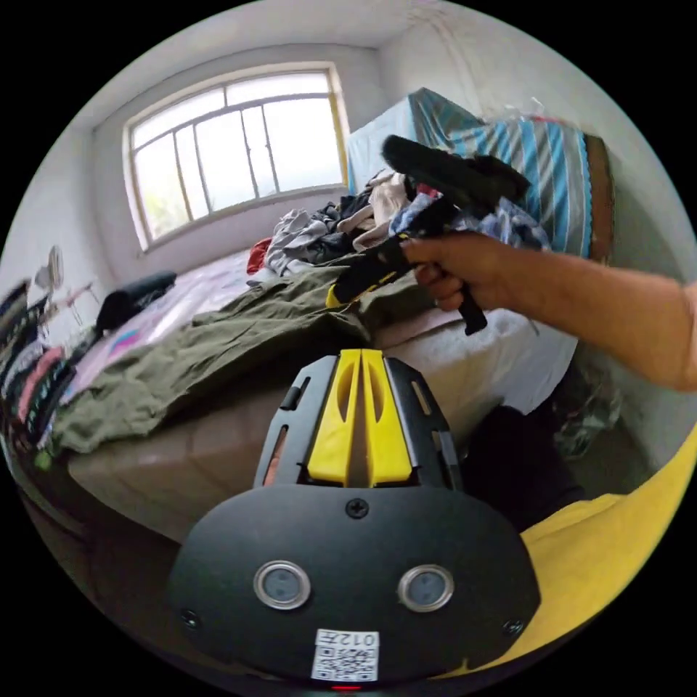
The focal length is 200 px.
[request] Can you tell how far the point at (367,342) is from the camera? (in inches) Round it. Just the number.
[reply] 10
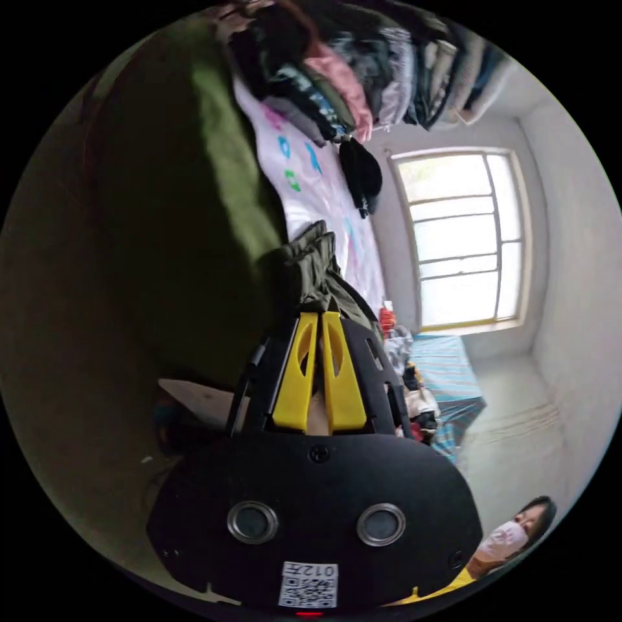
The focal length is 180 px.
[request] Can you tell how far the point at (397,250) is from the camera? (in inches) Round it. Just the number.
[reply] 88
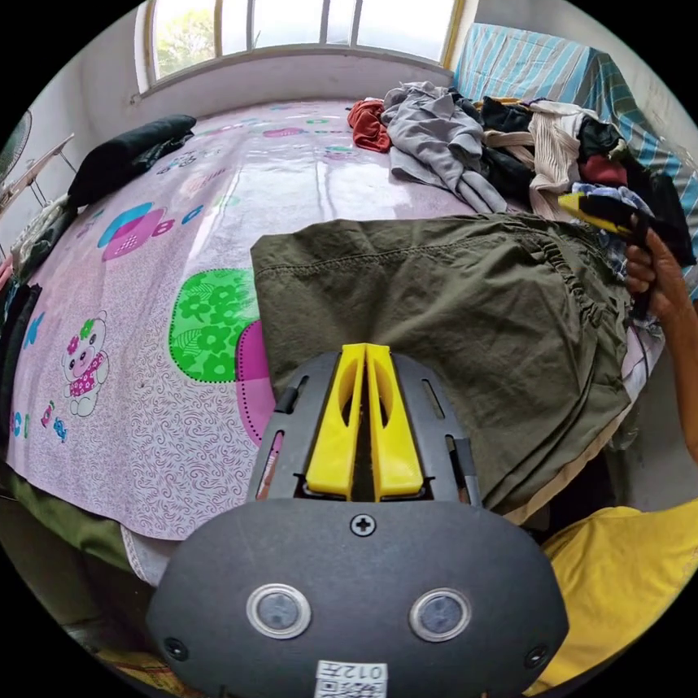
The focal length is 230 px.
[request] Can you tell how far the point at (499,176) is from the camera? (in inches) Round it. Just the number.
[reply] 17
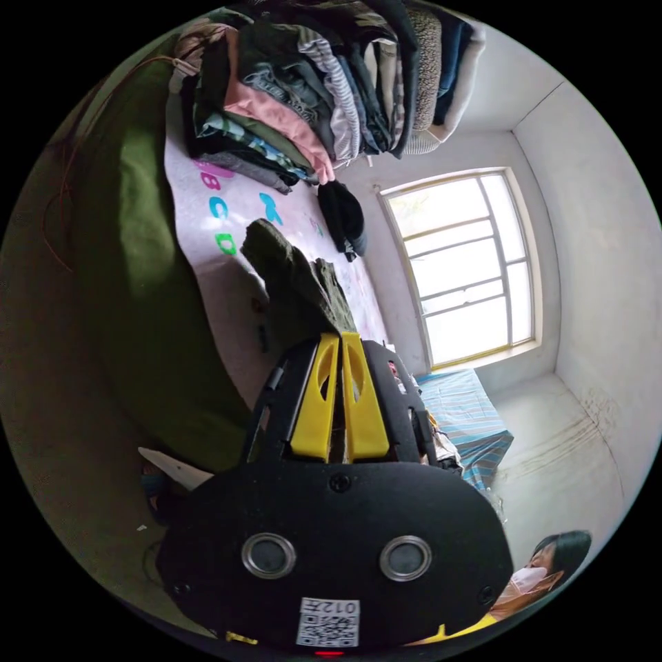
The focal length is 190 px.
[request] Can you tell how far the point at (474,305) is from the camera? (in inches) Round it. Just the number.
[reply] 88
